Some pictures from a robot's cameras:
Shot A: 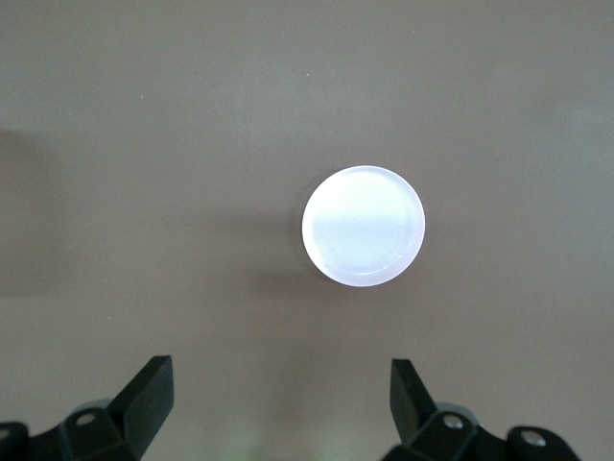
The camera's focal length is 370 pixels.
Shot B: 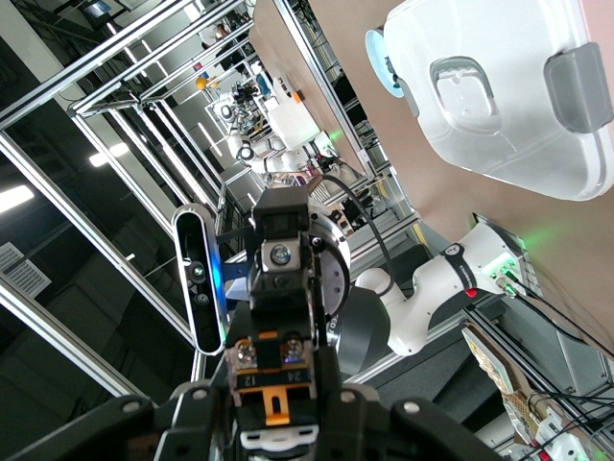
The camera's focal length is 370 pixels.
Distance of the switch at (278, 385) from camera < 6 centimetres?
No
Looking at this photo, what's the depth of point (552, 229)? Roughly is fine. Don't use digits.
Seventy-one centimetres
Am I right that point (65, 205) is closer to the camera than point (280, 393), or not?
No
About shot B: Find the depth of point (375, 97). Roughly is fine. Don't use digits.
One hundred twenty-five centimetres
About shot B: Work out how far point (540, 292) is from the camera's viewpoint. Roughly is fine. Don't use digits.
Ninety-two centimetres
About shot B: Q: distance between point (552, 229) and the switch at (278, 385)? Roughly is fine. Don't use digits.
Seventy-seven centimetres
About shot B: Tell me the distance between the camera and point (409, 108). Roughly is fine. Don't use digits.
One hundred three centimetres
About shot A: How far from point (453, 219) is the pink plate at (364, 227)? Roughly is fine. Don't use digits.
Fourteen centimetres
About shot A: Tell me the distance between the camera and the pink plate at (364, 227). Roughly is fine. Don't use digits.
Fifty-seven centimetres
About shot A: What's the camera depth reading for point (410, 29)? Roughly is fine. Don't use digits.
Fifty-two centimetres
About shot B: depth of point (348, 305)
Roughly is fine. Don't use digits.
Forty-one centimetres
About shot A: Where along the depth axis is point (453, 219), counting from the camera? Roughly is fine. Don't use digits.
Fifty-eight centimetres
